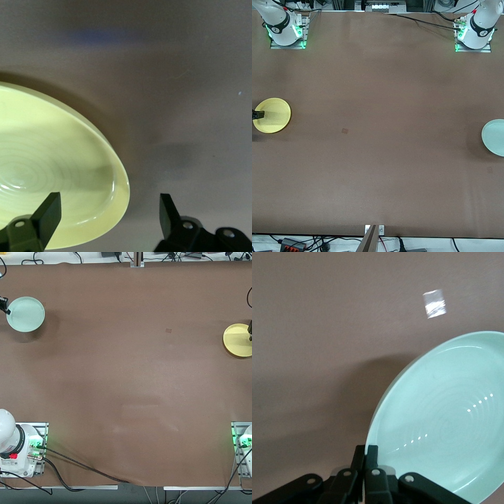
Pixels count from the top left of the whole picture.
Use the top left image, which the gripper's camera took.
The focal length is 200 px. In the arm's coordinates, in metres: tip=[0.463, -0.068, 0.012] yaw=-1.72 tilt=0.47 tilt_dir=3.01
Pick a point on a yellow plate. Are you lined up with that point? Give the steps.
Yellow plate: at (29, 163)
Spot straight below the gripper: (112, 191)
Gap right in the image ≈ -0.065 m
Gap up in the image ≈ 0.028 m
Image right, in the arm's axes = (cos(yaw), sin(yaw)) = (cos(-1.72), sin(-1.72)) = (-0.149, -0.989)
Image up, in the arm's axes = (-sin(yaw), cos(yaw)) = (0.989, -0.149)
Move = gap right × image right + gap up × image up = -0.065 × (-0.149, -0.989) + 0.028 × (0.989, -0.149) = (0.037, 0.060) m
Goal = tip + move = (0.463, -0.068) + (0.037, 0.060) = (0.500, -0.008) m
Distance to move = √(0.037² + 0.060²) = 0.070 m
Lined up (within 0.02 m)? 0.070 ≥ 0.02, so no
